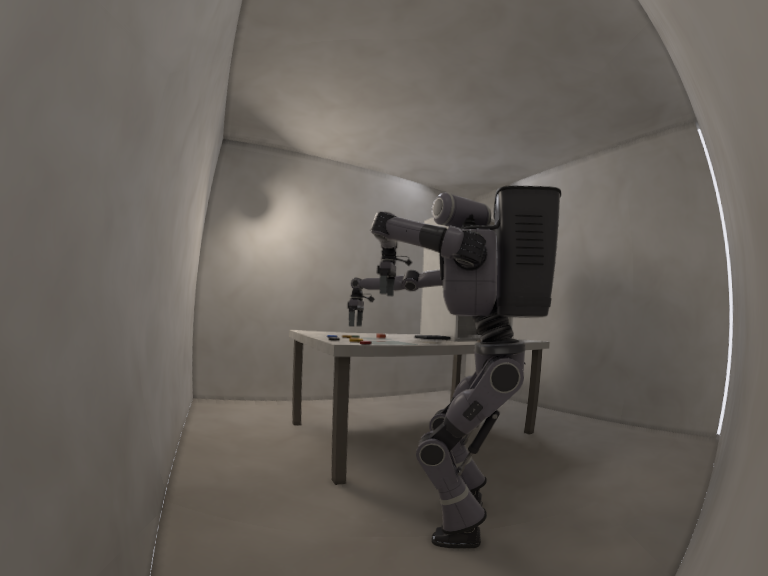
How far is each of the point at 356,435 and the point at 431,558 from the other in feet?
4.439

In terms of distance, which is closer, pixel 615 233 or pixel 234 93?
pixel 234 93

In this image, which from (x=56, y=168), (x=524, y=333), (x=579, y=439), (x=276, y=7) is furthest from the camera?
(x=524, y=333)

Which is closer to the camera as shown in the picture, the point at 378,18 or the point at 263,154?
the point at 378,18

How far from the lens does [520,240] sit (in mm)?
988

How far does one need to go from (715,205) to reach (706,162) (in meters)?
0.373

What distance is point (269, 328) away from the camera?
2.857m

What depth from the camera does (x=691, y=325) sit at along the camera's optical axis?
162.3 cm

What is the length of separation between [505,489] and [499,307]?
1.034 meters

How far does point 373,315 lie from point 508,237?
2.483 meters

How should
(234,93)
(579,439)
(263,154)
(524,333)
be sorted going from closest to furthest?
(579,439), (234,93), (263,154), (524,333)

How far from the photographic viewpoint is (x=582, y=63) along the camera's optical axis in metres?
1.434

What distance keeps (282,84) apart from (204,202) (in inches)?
46.23

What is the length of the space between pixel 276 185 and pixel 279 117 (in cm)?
73.3

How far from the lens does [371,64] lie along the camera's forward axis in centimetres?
179.1

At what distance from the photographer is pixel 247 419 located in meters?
2.186

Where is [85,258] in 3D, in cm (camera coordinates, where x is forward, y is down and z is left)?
(42.7, -5.8, 58.8)

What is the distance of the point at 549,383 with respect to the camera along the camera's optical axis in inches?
110.95

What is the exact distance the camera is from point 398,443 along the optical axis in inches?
79.38

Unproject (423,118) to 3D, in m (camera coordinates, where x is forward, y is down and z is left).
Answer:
(2.419, -1.438, -0.335)

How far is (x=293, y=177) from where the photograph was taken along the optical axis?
9.989ft

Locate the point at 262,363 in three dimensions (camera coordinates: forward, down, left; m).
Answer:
(2.799, 0.715, 1.150)
